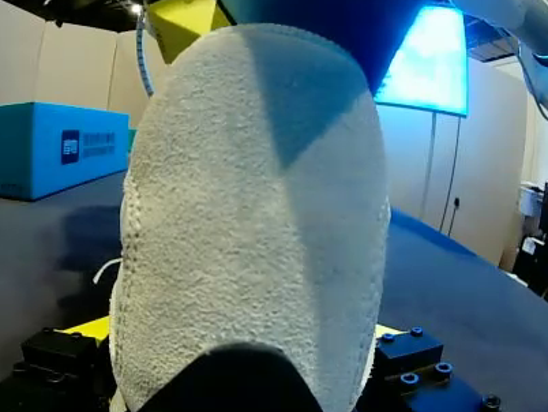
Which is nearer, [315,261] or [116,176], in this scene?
[315,261]

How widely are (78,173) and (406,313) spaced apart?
0.513m

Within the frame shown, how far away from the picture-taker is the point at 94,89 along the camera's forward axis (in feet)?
7.210

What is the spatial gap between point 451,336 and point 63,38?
294.0cm

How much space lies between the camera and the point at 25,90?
149.7cm

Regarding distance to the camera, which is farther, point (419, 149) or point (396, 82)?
point (419, 149)

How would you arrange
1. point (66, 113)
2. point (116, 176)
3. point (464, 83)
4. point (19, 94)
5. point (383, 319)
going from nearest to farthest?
1. point (383, 319)
2. point (66, 113)
3. point (116, 176)
4. point (464, 83)
5. point (19, 94)

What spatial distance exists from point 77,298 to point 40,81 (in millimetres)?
2566

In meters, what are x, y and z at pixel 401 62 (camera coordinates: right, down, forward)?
(0.763, -0.817, 1.406)

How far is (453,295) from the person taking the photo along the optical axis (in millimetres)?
222

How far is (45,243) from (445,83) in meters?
1.734

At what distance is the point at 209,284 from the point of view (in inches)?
1.96

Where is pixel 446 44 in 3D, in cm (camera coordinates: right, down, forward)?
(100.1, -88.4, 121.5)

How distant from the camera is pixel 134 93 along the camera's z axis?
92.76 inches

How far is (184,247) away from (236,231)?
1.0 cm

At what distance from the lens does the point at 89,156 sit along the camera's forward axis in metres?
0.447

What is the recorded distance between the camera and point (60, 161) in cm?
35.5

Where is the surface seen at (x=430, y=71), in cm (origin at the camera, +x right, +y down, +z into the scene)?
(89.7, -73.5, 131.7)

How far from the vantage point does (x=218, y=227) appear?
51 millimetres

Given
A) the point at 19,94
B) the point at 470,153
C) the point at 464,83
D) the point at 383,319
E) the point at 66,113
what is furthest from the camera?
the point at 470,153

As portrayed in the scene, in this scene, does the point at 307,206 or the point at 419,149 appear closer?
the point at 307,206

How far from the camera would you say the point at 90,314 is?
0.132 metres

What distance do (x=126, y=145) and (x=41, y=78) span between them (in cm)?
206.8
